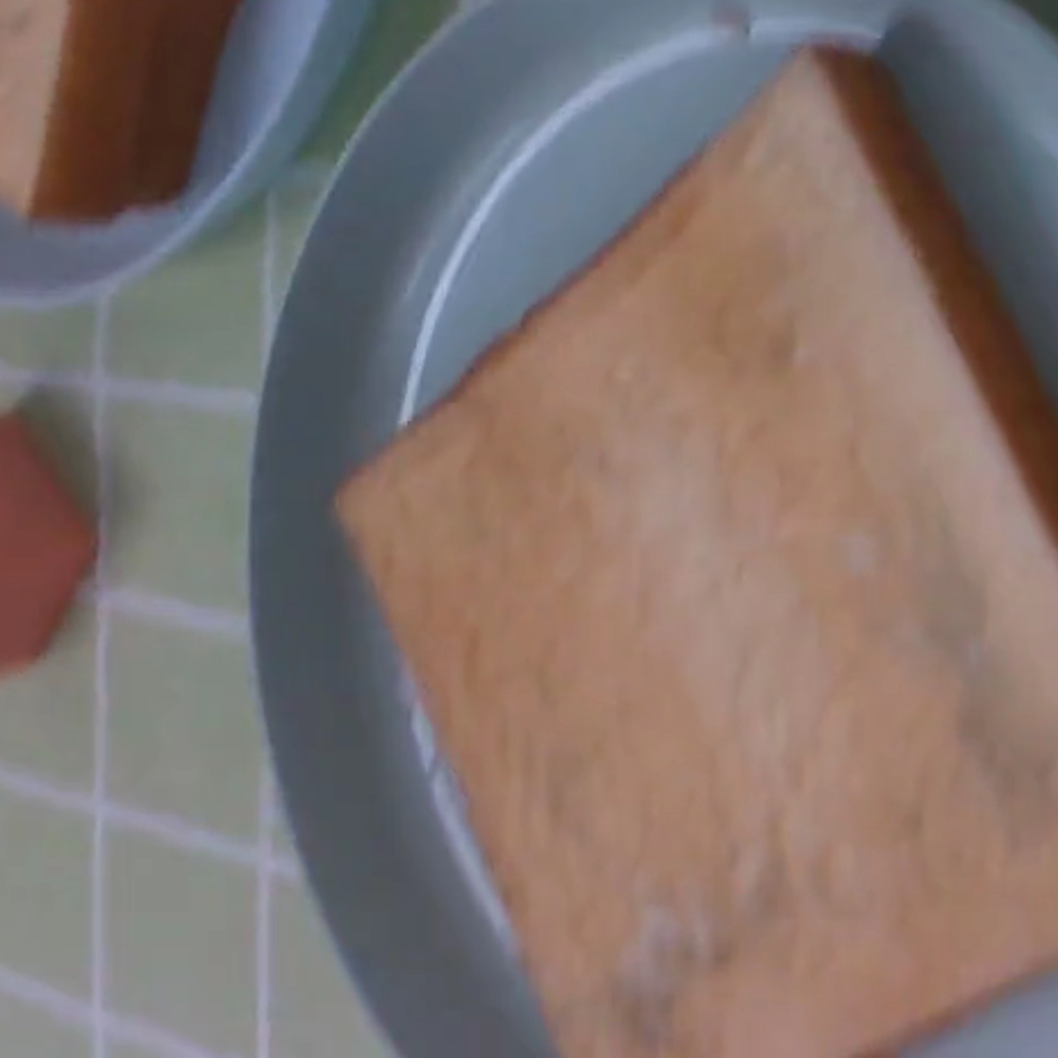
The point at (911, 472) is 0.8 in above the table.
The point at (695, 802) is 0.8 in above the table.
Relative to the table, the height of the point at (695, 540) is 0.8 in.
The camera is 9.7 in above the table.
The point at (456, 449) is 0.8 in above the table.
